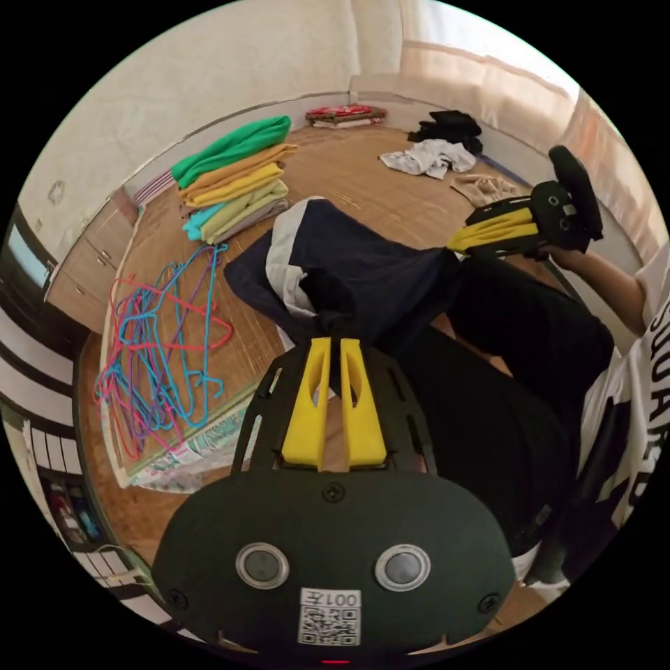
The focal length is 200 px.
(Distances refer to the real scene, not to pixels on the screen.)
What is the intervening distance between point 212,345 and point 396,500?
36.4 centimetres

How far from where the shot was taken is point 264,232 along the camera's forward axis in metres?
0.440

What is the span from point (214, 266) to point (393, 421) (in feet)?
1.599

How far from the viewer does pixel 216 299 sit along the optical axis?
36.4cm

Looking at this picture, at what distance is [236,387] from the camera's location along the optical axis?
28.6cm

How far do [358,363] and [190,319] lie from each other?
41.7 cm

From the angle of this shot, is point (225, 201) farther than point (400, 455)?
Yes

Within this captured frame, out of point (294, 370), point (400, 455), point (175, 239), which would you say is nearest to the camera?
point (400, 455)

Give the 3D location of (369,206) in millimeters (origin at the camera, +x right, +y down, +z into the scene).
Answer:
(80, -355, 452)

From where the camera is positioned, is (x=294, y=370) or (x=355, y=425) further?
(x=294, y=370)

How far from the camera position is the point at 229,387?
0.940ft

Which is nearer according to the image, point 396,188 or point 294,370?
point 294,370

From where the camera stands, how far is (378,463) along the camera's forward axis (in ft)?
0.198

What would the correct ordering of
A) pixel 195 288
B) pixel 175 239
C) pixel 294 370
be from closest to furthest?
pixel 294 370 → pixel 195 288 → pixel 175 239

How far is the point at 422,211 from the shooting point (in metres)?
0.435

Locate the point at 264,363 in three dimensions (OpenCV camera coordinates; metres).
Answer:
(-0.120, 0.040, 0.299)

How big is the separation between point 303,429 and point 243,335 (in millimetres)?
299

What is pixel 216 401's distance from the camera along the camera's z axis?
0.278 m

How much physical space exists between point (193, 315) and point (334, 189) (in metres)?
0.536

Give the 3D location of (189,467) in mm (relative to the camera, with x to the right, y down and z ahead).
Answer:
(-325, 277, 293)

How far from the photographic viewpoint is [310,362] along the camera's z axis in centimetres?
10.0

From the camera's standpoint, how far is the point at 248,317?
336 mm

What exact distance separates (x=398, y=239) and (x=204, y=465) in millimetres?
676
